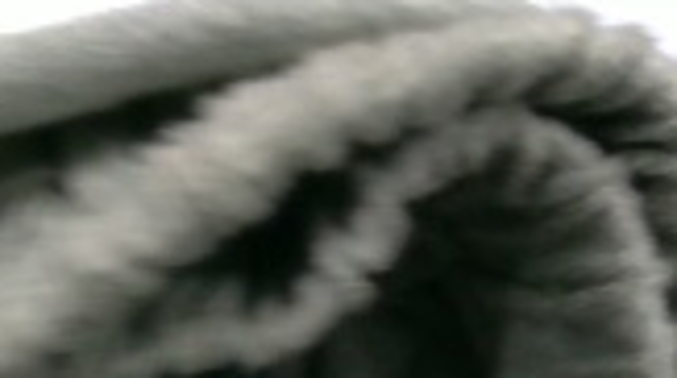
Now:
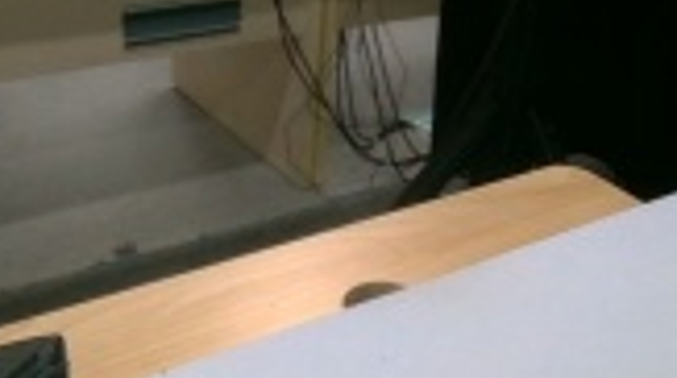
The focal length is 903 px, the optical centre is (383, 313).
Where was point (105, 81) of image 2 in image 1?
out of view
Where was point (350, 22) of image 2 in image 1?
out of view
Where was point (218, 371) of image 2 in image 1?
out of view
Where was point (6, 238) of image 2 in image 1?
out of view
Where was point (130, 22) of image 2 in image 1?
out of view
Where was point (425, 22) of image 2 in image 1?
out of view
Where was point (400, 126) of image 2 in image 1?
out of view
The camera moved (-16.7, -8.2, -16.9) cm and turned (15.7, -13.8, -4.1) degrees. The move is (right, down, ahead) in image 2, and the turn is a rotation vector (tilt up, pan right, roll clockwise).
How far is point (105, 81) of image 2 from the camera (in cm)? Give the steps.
Match in image 1: out of view, so can't triangulate
Depth ≈ 213.2 cm
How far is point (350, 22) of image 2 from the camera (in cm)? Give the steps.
Match in image 1: out of view, so can't triangulate
Depth ≈ 167.2 cm
